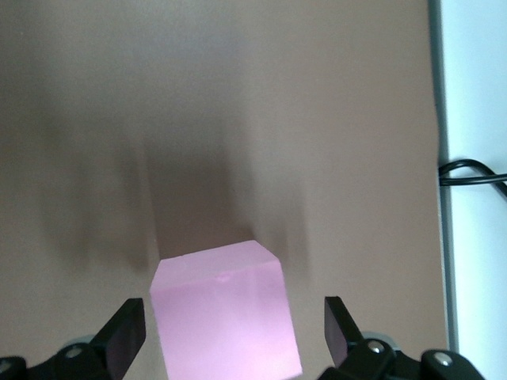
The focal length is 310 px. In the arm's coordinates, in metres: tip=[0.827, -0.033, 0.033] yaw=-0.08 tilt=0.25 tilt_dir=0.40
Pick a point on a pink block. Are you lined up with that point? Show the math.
Pink block: pixel (225, 317)
Spot straight below the gripper: (235, 302)
Offset right in the image ≈ -0.008 m
Offset up in the image ≈ 0.002 m
Image right, in the arm's axes = (cos(yaw), sin(yaw)) = (cos(-0.08), sin(-0.08)) = (0.997, -0.080)
Image up, in the arm's axes = (-sin(yaw), cos(yaw)) = (0.080, 0.997)
Move = offset right · image right + offset up · image up = -0.008 · (0.997, -0.080) + 0.002 · (0.080, 0.997) = (-0.008, 0.003) m
Target = tip + move = (0.827, -0.033) + (-0.008, 0.003) = (0.819, -0.030) m
Length of the move = √((-0.008)² + 0.003²) = 0.009 m
Lined up (within 0.02 m)? 0.009 < 0.02, so yes
